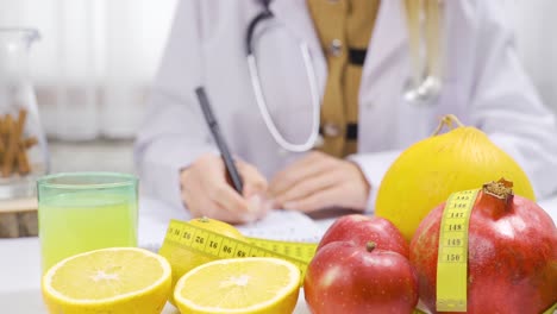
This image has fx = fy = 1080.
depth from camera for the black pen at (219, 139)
Approx. 1083mm
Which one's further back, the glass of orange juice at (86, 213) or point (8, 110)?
Point (8, 110)
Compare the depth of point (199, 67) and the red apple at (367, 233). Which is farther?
Point (199, 67)
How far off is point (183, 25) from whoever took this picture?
Approx. 1357mm
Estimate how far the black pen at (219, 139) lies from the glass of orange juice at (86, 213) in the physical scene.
Approx. 238mm
